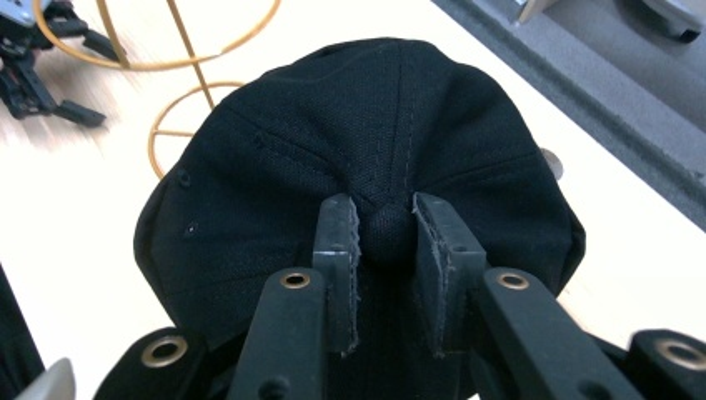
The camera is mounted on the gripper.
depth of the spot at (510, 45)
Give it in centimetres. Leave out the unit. 136.1
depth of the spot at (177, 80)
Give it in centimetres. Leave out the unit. 43.2
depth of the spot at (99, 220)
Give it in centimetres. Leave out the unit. 35.2
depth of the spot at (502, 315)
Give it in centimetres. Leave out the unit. 6.2
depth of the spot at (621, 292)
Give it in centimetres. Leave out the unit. 36.4
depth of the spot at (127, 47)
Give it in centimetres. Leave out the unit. 44.8
